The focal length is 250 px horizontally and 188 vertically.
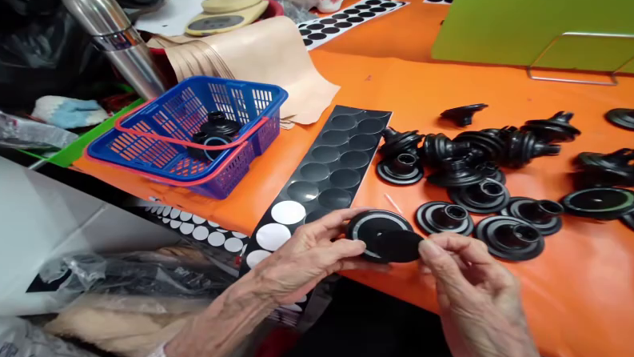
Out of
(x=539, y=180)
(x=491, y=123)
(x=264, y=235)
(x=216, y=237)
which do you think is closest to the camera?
(x=264, y=235)

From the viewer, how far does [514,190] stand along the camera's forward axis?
357mm

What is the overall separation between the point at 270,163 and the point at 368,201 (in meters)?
0.166

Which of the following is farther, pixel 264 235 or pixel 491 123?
pixel 491 123

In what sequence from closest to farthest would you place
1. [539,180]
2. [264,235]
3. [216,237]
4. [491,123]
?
[264,235], [539,180], [491,123], [216,237]

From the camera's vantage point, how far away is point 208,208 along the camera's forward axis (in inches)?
13.36

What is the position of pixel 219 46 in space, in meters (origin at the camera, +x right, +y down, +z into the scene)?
(-0.154, -0.277, 0.388)

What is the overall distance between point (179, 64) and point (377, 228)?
0.429 metres

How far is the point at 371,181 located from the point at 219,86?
0.308 meters

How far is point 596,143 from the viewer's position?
43.0 cm

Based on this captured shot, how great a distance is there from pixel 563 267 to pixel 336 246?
0.264 meters

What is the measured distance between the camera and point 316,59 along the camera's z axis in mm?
595

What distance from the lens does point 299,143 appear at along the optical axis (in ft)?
1.358

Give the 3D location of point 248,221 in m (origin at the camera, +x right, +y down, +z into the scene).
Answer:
(-0.091, 0.075, 0.324)

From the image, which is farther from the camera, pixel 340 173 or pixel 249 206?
pixel 340 173

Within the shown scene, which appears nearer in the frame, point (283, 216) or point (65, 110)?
point (283, 216)

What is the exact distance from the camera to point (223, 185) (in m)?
0.318

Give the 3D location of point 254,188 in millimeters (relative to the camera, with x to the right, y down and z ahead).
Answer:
(-91, 20, 357)

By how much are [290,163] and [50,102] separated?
0.420 m

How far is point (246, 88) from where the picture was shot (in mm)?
376

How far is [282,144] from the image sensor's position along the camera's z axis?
41.5 cm

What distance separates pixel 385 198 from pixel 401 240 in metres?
0.106

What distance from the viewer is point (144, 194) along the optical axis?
1.212ft
